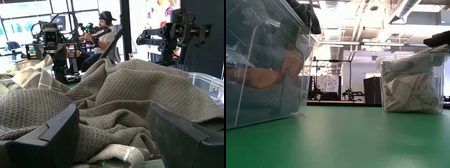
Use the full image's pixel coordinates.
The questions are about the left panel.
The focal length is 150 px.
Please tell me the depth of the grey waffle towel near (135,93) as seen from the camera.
That's 0.232 m.
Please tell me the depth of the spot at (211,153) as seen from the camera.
That's 0.055 m.
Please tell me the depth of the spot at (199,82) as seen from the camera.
That's 0.276 m.
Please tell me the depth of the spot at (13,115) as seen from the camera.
That's 0.142 m.
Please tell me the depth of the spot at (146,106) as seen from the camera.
That's 0.224 m.
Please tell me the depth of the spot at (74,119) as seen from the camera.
That's 0.086 m.
